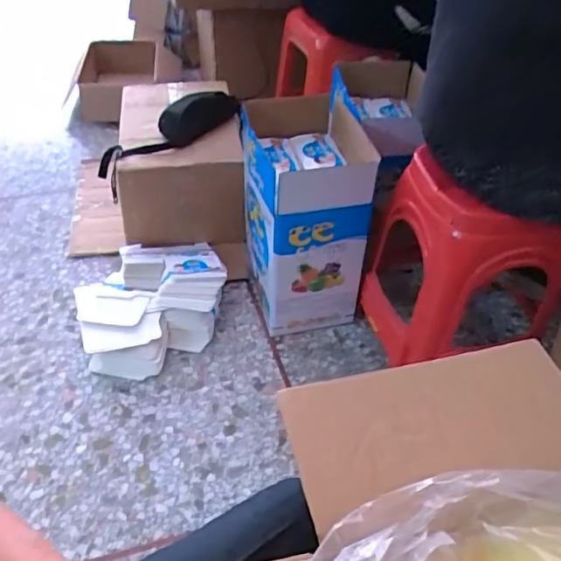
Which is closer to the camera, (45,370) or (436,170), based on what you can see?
(436,170)

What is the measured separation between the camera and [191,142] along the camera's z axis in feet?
4.864

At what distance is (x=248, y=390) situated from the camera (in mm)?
1283

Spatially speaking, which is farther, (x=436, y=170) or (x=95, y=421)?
(x=95, y=421)

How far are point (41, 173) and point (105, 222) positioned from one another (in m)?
0.357

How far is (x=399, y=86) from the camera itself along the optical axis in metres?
1.469

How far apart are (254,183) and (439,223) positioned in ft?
1.297

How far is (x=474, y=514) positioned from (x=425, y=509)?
0.119 ft

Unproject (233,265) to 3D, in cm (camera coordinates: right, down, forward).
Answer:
(-14.0, -4.6, 166.6)

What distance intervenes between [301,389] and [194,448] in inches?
31.09

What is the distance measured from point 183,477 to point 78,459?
0.748 ft

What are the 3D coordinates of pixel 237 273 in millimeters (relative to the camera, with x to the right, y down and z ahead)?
(-130, -20, 1682)

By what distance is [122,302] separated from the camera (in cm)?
138.6

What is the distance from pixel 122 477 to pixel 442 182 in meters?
0.863

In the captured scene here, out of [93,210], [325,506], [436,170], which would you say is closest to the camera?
[325,506]

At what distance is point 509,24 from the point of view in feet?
2.582

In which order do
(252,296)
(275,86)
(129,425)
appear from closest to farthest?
(129,425)
(252,296)
(275,86)

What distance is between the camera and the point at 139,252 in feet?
4.939

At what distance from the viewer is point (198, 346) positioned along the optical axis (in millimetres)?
1358

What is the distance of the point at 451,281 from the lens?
114.5 cm

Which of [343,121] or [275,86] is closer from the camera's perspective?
[343,121]

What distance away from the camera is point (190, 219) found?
1.562 m

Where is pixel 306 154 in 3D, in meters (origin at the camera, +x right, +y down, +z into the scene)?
(0.061, -0.298, 1.315)
